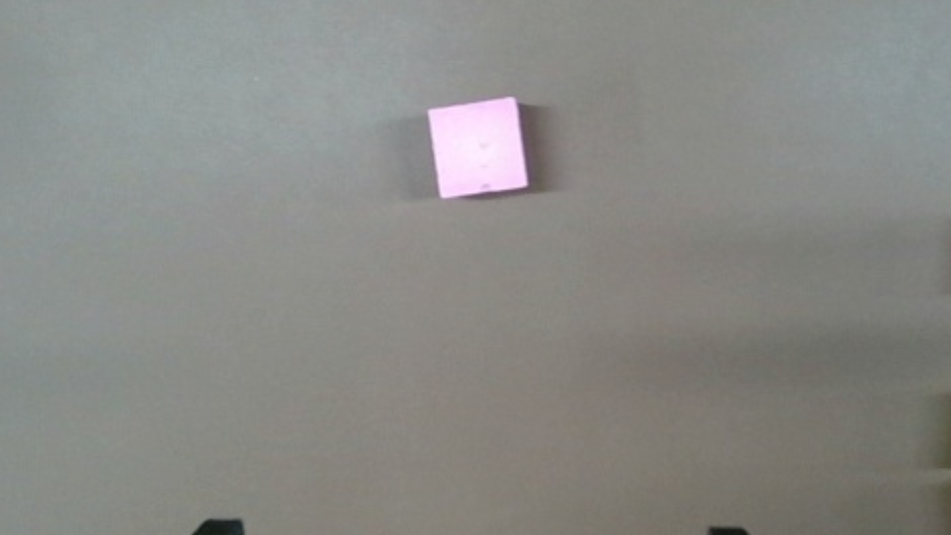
- the pink block @ (475, 138) broader than 3 cm
(Y/N)
- Y
